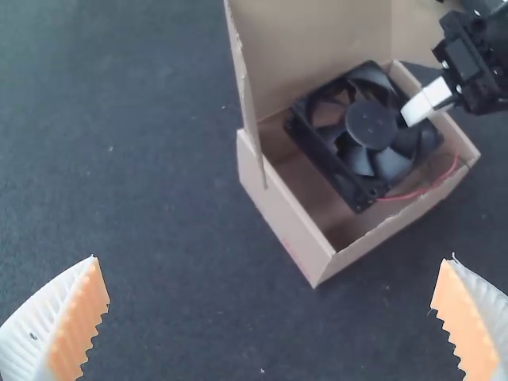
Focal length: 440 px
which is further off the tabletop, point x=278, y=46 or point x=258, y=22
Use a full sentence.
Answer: Of point x=278, y=46 and point x=258, y=22, point x=258, y=22 is higher.
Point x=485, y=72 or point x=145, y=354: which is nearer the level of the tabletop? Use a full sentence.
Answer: The one that's lower is point x=145, y=354.
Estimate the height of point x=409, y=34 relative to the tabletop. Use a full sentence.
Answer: Point x=409, y=34 is 14.0 centimetres above the tabletop.
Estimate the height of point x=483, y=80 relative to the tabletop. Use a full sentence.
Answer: Relative to the tabletop, the height of point x=483, y=80 is 19.6 centimetres.
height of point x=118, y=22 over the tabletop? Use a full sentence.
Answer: Measured up from the tabletop, point x=118, y=22 is at 0.0 centimetres.
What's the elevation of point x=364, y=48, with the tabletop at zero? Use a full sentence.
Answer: Measured up from the tabletop, point x=364, y=48 is at 12.6 centimetres.
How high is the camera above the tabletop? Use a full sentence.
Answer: The camera is 37.7 centimetres above the tabletop.
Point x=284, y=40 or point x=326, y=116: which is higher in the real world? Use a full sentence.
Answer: Of point x=284, y=40 and point x=326, y=116, point x=284, y=40 is higher.
